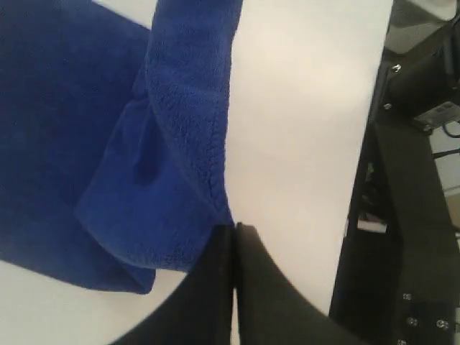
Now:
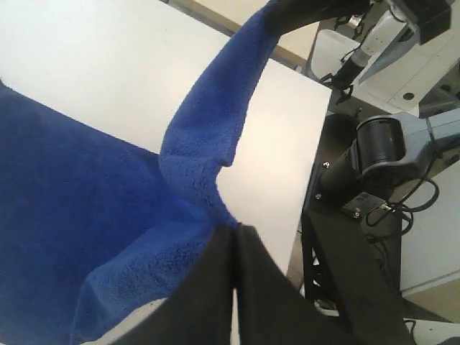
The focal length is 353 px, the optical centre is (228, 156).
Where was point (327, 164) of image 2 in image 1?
[398, 68]
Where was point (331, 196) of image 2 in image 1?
[404, 106]
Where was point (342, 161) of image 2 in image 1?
[428, 63]
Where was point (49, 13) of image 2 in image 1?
out of view
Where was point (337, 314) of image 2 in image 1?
[384, 230]
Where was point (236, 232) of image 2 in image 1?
on the gripper
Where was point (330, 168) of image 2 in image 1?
[404, 74]
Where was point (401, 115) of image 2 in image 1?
out of view
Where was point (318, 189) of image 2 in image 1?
[387, 98]
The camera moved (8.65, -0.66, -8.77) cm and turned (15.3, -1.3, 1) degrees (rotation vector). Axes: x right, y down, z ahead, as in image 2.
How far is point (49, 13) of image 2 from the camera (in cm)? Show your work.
Match in image 1: out of view, so can't triangulate
Depth by eye: about 67.2 cm
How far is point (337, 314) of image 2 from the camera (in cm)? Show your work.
Match in image 1: (384, 230)
Lens distortion: small
With the camera's turn undone = (384, 230) rotated by (-15.3, 1.3, -1) degrees = (412, 335)
Disparity in x = 412 - 337 = 75 px
Pixels from centre = 412 - 228 = 184 px
Depth = (focal length * move right - pixels from centre * move ahead) / disparity = (353 * 8.65 - 184 * (-8.77)) / 75 = (3053.45 - (-1613.68)) / 75 = 4667.13 / 75 = 62.2 cm
